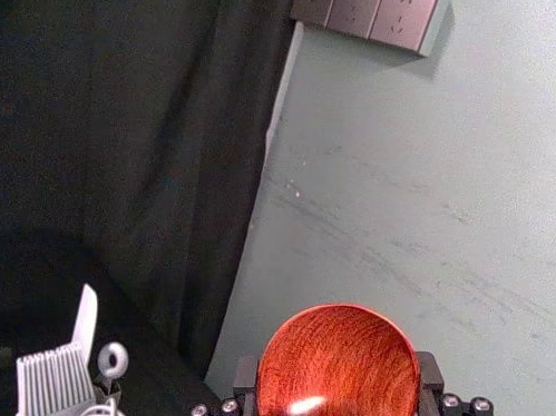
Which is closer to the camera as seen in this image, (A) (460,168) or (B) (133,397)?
(B) (133,397)

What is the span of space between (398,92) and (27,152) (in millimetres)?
592

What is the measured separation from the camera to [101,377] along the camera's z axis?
0.262 metres

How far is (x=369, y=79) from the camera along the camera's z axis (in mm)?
708

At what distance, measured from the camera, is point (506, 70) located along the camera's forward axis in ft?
1.853

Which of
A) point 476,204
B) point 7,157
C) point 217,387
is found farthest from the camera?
point 217,387

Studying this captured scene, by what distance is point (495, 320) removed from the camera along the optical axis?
1.954 ft

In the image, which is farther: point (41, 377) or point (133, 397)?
point (133, 397)

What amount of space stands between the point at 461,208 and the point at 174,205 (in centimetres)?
52.9

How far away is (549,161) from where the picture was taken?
1.763 feet

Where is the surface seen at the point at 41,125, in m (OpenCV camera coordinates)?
(-0.367, -0.130, 0.705)

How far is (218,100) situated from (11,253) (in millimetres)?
419

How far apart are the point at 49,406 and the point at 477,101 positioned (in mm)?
593

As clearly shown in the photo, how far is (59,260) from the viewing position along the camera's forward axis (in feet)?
2.406

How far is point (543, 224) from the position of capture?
1.797 ft

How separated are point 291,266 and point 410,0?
0.500 m

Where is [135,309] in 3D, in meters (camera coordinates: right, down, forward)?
(-0.213, 0.153, 0.670)

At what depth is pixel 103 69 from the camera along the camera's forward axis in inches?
27.77

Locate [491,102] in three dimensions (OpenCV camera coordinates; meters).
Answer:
(0.293, -0.144, 0.581)

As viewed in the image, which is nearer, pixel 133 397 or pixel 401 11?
pixel 133 397

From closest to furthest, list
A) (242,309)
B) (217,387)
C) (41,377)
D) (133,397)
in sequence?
(41,377) → (133,397) → (242,309) → (217,387)

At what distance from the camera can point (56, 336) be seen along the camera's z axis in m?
0.578

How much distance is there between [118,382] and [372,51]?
601 mm
